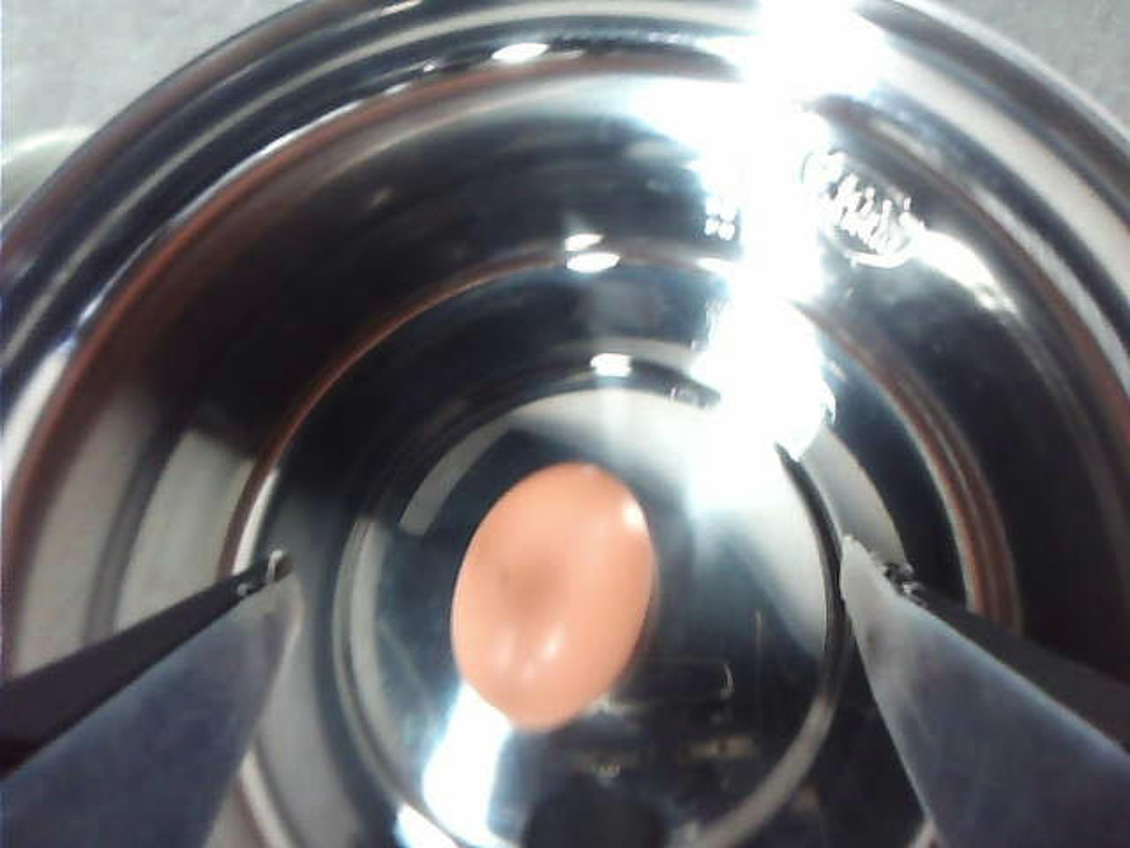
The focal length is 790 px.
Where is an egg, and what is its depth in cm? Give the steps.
Location: (551, 596)
Opposite edges: (506, 716), (602, 469)
Size in the image = √((602 − 506)² + (716 − 469)²) = 265 px
Actual size ≈ 5.8 cm
Depth = focal length × actual size / size in the image = 790 × 5.8 / 265 = 17.3 cm
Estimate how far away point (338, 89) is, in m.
0.154
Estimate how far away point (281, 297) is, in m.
0.183
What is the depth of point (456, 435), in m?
0.221
